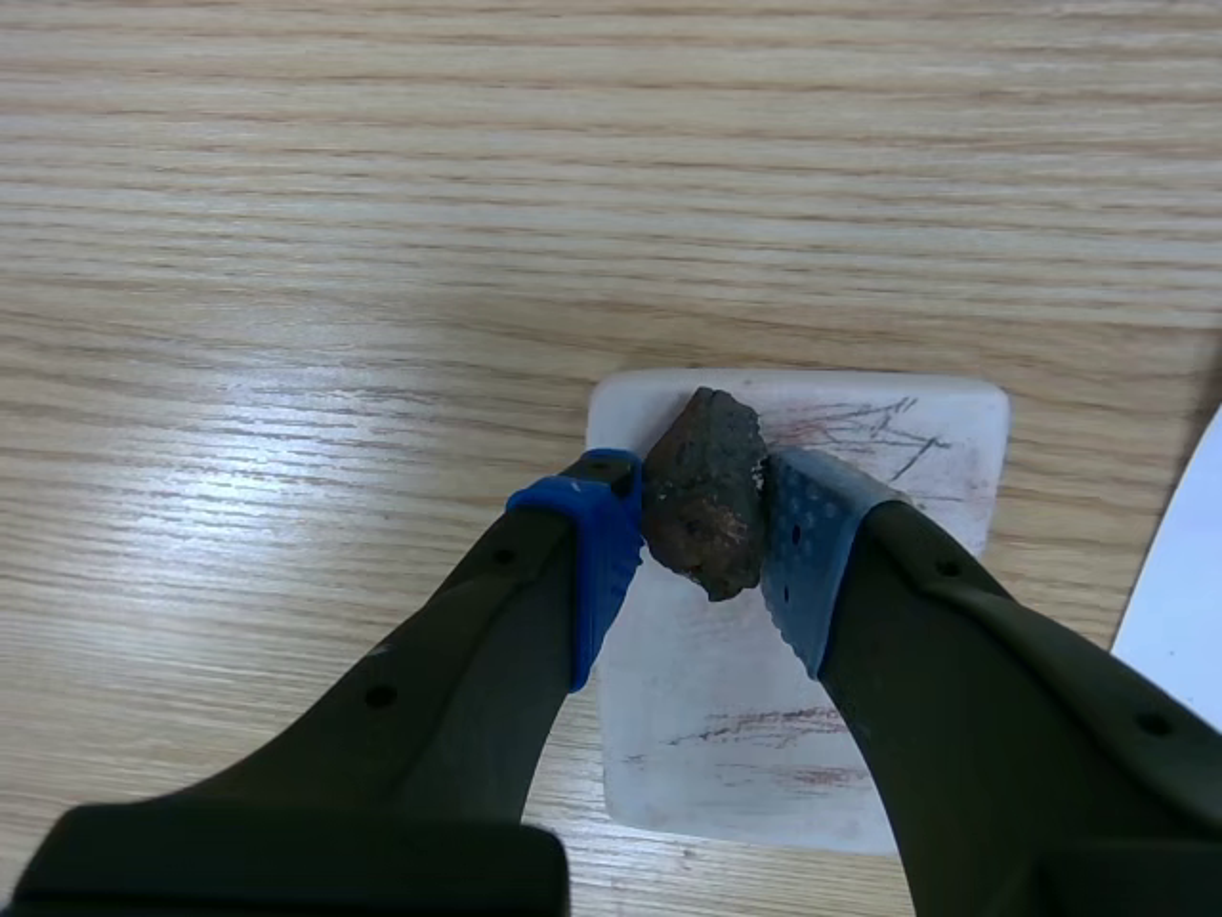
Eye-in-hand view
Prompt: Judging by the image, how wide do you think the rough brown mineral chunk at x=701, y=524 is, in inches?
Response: 0.8 inches or so.

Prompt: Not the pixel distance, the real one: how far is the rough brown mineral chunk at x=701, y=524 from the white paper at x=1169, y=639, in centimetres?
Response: Just about 8.6 centimetres.

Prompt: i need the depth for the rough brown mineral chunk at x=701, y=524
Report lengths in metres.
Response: It's about 0.127 metres away.

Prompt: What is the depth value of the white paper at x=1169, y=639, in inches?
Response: It's 5.2 inches away.

